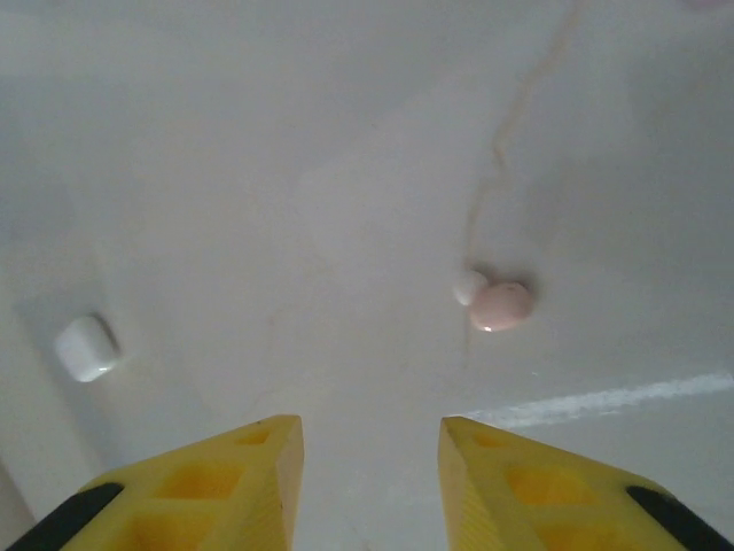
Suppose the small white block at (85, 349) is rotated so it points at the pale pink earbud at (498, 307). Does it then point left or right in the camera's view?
right

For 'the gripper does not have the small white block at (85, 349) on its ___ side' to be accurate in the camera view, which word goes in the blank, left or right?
right

